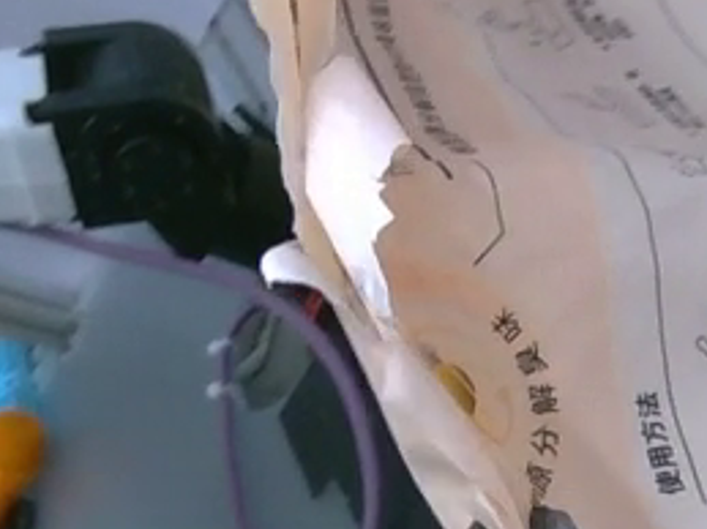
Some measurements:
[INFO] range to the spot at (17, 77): 486 mm
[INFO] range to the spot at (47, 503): 788 mm
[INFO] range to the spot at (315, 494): 503 mm
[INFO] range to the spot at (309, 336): 538 mm
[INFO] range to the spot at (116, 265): 816 mm
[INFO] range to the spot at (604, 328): 163 mm
